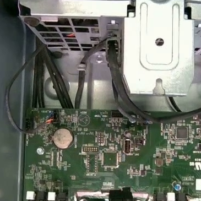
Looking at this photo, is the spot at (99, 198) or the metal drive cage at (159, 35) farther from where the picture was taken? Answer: the spot at (99, 198)
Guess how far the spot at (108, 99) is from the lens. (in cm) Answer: approximately 24.2 cm
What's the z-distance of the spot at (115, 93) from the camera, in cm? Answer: approximately 17.1 cm
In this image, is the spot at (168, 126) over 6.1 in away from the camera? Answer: yes
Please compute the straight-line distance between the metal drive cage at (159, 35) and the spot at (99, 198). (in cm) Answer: approximately 16.7 cm
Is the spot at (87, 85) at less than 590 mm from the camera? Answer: yes
